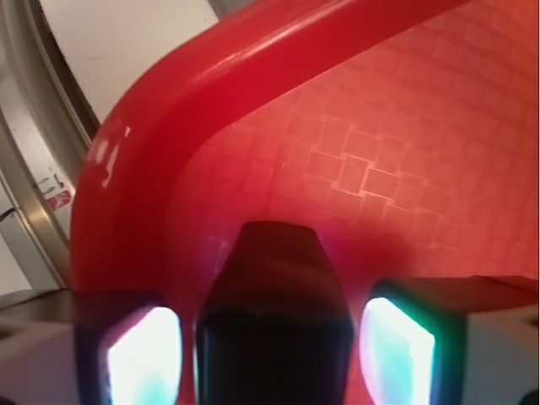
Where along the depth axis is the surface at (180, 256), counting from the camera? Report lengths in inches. 3.3
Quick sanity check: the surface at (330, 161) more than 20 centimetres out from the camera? No.
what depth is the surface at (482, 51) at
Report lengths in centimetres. 7.6
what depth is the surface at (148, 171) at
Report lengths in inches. 2.9
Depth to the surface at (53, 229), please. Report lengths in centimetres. 7.8
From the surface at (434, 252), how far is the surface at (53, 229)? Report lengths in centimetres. 11.4
